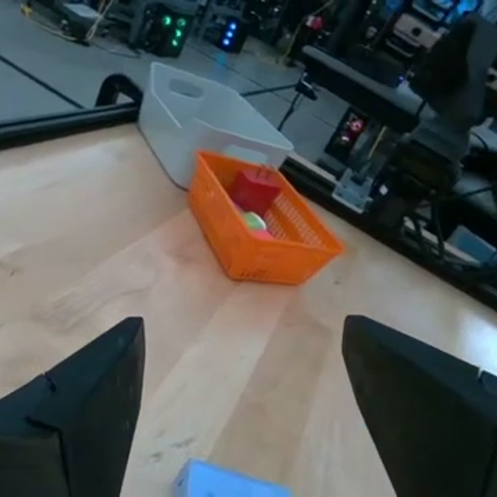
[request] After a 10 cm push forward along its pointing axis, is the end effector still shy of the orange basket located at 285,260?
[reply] yes
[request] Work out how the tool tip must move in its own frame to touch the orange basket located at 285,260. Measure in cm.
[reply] right: 6.4 cm, down: 8.7 cm, forward: 27.8 cm
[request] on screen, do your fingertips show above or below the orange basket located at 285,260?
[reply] below
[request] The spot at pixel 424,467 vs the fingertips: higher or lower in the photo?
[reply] lower
